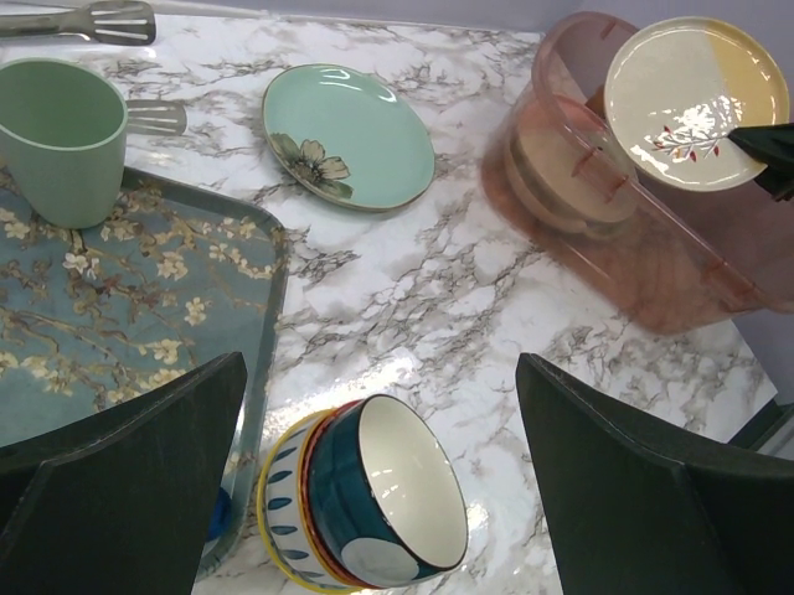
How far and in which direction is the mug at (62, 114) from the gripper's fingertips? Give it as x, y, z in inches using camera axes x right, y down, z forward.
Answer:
(-9.3, -6.1, 7.7)
